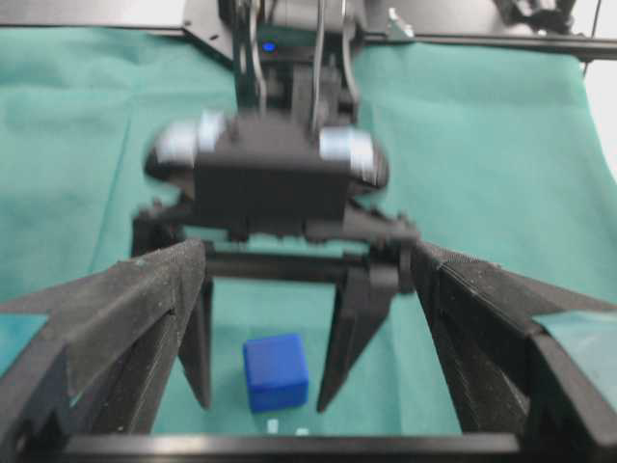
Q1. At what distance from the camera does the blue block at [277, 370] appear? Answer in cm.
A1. That's 39.0 centimeters.

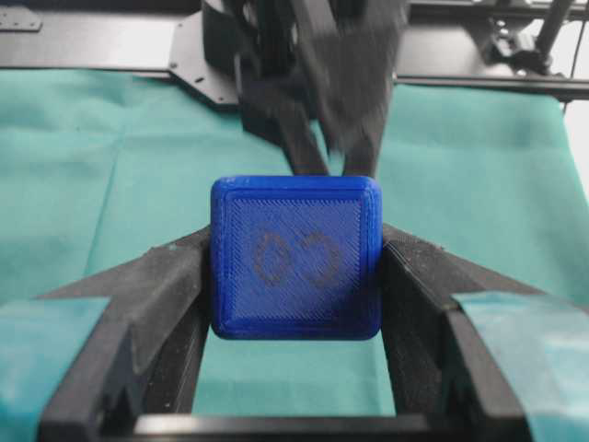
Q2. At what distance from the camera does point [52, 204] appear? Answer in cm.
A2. That's 52.6 centimeters.

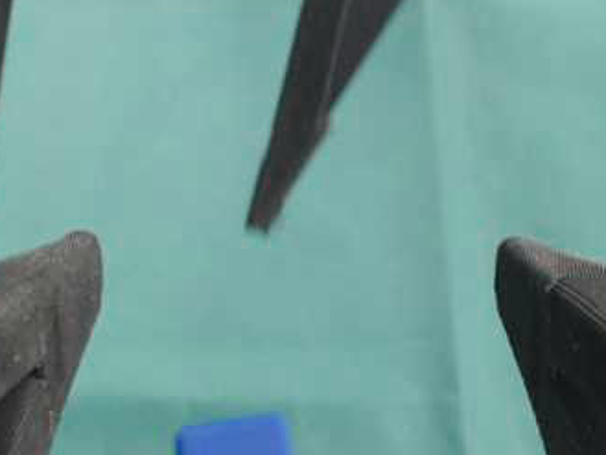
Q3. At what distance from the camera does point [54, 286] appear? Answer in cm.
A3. That's 14.0 centimeters.

